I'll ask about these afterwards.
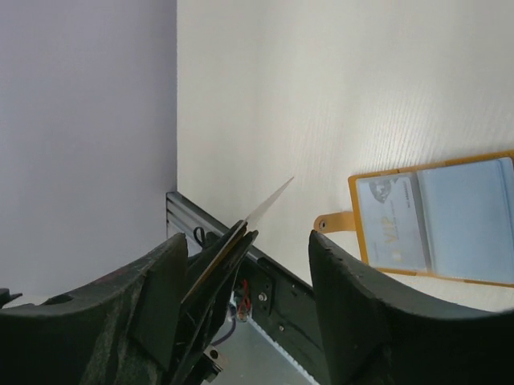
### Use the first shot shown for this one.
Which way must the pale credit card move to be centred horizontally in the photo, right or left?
Left.

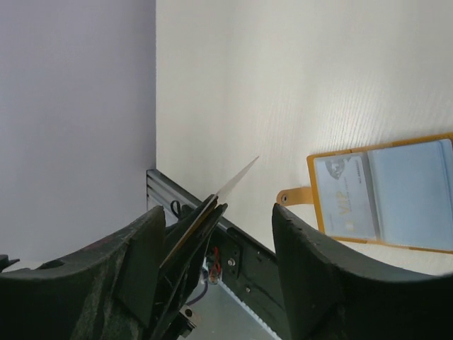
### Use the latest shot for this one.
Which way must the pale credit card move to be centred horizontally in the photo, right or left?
Left.

